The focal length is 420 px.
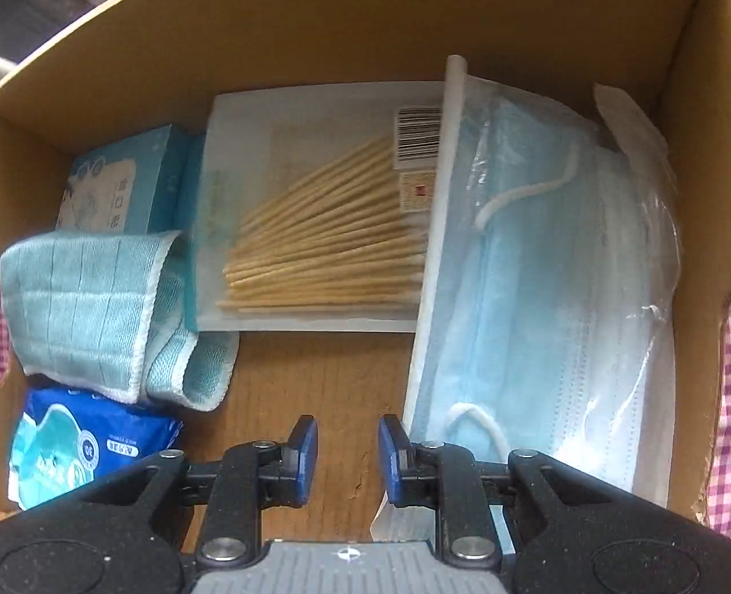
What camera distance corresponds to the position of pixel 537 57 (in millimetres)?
131

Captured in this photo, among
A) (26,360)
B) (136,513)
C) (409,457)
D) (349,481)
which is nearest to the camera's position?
(136,513)

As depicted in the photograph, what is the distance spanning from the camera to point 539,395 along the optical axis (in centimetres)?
15.4

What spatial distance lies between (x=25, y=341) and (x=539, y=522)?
11.45 inches

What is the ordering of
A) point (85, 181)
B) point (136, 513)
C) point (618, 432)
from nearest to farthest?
point (136, 513)
point (618, 432)
point (85, 181)

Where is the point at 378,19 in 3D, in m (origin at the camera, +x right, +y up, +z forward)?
(0.006, 0.099, 0.129)

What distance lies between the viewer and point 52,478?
19.5cm

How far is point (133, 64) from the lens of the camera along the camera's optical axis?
152 millimetres

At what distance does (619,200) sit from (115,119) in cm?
25.7

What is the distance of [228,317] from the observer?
198mm

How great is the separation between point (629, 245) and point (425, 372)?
9.9cm

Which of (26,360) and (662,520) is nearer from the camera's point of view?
(662,520)

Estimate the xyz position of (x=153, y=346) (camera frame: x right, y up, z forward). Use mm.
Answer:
(-106, -24, 195)

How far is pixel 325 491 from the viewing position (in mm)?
189

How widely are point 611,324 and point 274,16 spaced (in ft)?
0.564

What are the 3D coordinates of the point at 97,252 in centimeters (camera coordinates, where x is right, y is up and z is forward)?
(-15.0, 2.7, 20.6)

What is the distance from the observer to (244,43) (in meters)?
0.146

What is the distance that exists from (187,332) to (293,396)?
6.3 centimetres

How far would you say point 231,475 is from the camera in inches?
2.93

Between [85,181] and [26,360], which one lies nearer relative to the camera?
[26,360]

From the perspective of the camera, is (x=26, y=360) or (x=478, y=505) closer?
(x=478, y=505)

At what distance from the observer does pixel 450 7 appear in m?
0.117

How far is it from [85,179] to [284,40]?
0.194 meters
